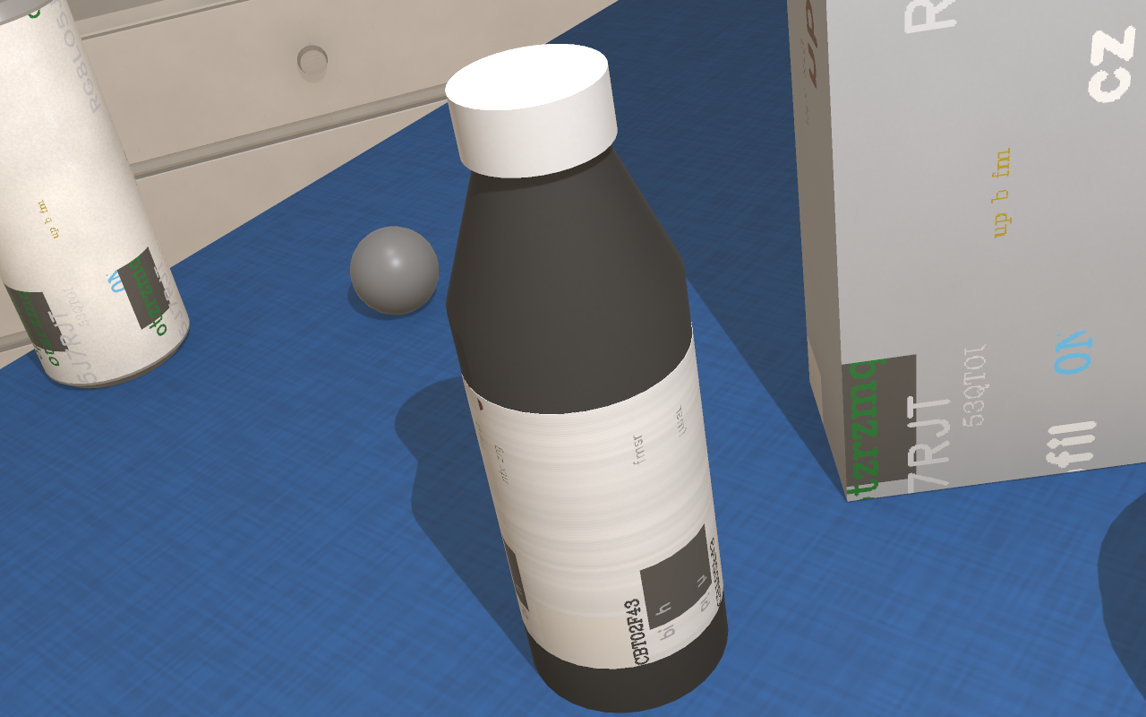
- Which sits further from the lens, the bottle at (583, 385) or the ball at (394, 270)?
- the ball
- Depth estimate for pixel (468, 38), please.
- 1208 mm
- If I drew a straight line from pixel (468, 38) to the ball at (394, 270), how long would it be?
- 825 mm
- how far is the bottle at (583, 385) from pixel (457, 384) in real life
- 177 mm
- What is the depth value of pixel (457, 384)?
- 410 mm
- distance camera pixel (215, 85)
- 1163 mm
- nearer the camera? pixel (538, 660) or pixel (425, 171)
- pixel (538, 660)
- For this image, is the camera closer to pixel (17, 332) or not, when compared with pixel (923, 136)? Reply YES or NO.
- NO
